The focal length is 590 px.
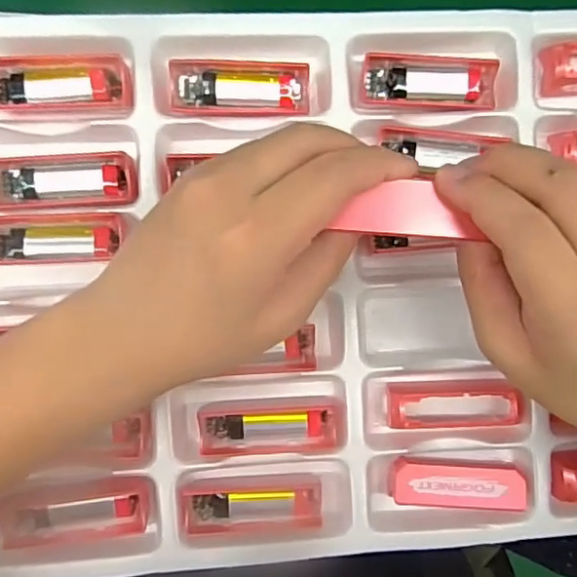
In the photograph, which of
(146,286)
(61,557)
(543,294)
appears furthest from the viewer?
(61,557)

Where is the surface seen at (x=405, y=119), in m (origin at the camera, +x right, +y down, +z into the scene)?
(0.071, -0.102, 0.358)

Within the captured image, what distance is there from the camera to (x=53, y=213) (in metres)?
0.344

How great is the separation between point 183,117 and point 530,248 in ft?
0.721

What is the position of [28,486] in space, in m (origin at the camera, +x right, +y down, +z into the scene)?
(-0.145, 0.111, 0.338)

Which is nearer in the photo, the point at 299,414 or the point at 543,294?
the point at 543,294

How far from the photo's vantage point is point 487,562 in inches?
21.80

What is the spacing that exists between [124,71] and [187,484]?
23.8cm

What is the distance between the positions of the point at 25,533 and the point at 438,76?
35.4 cm

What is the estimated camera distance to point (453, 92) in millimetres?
353

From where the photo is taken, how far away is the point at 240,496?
0.347 metres

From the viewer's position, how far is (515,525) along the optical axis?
0.345 metres

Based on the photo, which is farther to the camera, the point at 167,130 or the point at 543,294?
the point at 167,130

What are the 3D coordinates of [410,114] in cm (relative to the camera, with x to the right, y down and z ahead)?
(7.4, -10.5, 35.8)

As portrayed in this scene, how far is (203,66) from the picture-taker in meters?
0.346

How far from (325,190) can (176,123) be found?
0.164m

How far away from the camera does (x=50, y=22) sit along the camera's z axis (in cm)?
34.8

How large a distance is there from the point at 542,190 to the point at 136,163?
0.225 metres

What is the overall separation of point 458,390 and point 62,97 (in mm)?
284

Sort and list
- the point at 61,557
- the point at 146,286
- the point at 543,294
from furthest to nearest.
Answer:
the point at 61,557 > the point at 146,286 > the point at 543,294

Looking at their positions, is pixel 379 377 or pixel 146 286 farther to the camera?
pixel 379 377

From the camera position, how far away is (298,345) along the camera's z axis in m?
0.351

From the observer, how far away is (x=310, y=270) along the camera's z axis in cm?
24.6
